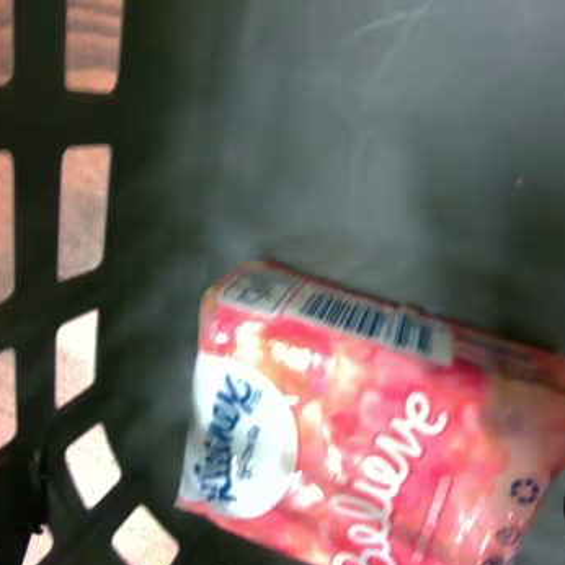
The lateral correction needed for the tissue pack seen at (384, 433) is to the right.
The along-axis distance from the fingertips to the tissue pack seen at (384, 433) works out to 0.5 cm.
